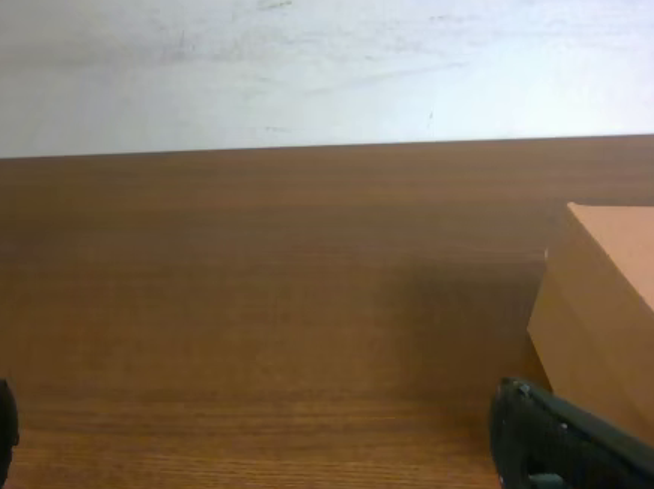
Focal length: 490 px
How far forward of the tool tip is the box at pixel (633, 314), along the tool axis?
Options: 2.0 inches | 4.0 inches | 1.0 inches | 7.8 inches
4.0 inches

In which direction and by how much should the end effector translate sideways to align with the box at pixel (633, 314)?
Options: right: 6.5 inches | left: 6.5 inches
right: 6.5 inches

